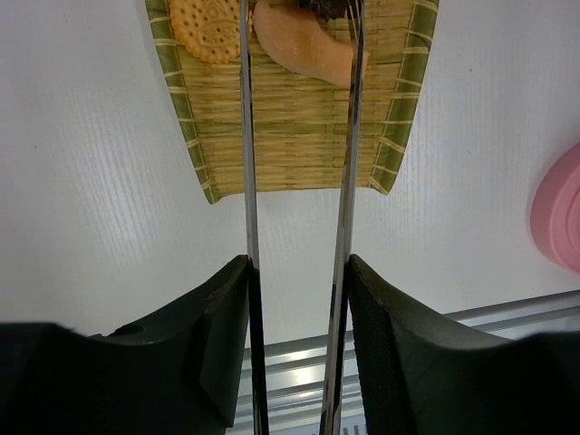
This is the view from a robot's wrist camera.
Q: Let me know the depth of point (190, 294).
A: Around 102 millimetres.
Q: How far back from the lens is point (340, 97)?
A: It's roughly 231 millimetres from the lens.
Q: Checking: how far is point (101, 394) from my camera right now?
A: It's about 46 millimetres away.
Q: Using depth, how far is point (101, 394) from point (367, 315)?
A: It comes to 78 millimetres.
